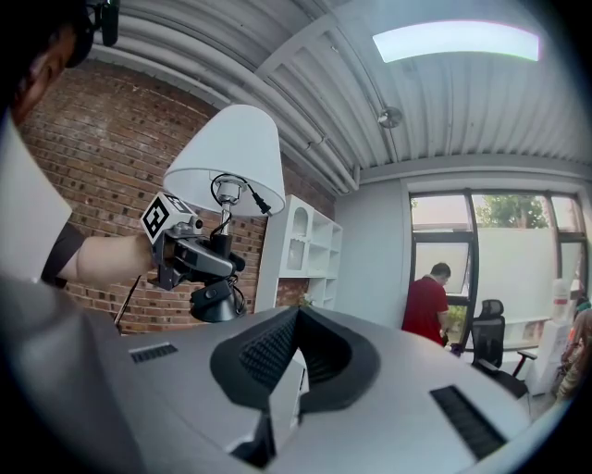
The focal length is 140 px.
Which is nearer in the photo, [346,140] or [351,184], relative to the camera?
[346,140]

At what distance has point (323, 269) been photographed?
153.2 centimetres

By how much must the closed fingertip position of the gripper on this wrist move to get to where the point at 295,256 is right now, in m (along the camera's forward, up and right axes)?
(1.085, -0.115, -0.024)

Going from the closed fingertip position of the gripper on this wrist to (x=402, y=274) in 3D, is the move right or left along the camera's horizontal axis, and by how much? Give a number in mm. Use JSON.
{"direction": "right", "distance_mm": 1324}

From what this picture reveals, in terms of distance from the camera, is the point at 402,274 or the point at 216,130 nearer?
the point at 216,130

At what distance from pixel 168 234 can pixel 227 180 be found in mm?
132

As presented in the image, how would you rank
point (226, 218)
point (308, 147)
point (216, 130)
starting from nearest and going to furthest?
point (216, 130) → point (226, 218) → point (308, 147)

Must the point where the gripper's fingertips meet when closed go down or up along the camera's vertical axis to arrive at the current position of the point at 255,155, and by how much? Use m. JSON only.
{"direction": "up", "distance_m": 0.161}

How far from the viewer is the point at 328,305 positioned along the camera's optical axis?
1.66 meters

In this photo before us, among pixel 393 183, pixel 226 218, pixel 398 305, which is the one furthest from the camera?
pixel 393 183

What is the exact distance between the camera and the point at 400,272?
5.015 ft

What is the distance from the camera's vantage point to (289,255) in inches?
46.16

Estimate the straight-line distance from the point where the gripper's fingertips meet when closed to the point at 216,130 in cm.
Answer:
22.9

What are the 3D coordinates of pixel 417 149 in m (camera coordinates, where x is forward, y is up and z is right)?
(1.317, 1.158, 1.557)

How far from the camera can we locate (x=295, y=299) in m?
1.58

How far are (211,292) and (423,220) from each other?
97.79 inches

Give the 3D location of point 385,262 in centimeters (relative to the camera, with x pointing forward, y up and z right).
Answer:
(167.0, -33.2, 114.5)

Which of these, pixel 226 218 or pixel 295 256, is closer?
pixel 226 218

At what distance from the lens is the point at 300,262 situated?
1196 mm

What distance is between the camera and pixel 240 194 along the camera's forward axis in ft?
0.78

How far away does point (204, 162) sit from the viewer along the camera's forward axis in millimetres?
130

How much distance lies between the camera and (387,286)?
62.45 inches

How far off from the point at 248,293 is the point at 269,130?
4.029 ft

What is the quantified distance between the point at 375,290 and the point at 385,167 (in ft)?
5.88

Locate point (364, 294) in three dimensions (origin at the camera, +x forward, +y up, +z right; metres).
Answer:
(1.723, -0.783, 0.897)

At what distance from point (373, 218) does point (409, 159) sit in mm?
1040

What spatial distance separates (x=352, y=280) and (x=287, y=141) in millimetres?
1927
